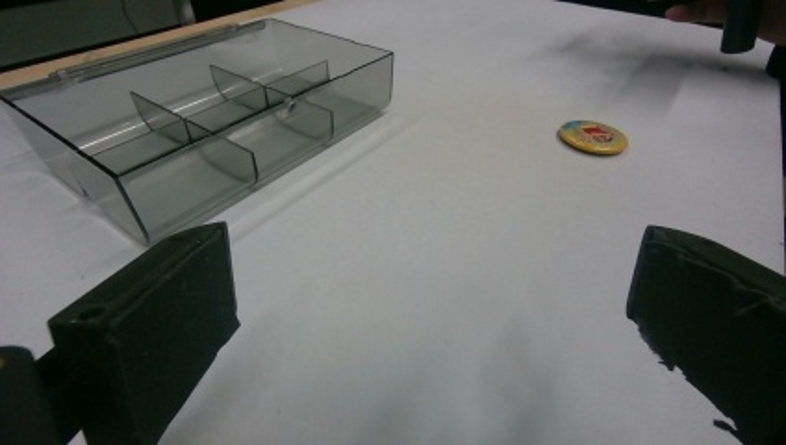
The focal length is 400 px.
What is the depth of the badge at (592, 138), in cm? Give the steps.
Real size ≈ 4.6 cm
Opposite edges: (558, 138), (627, 138)
Size in pixels = 627 − 558 = 69 px
Distance = focal length × real size ÷ size in pixels = 400 × 4.6 ÷ 69 = 26.7 cm
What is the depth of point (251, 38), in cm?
31.1
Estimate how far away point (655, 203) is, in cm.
22.6
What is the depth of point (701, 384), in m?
0.07
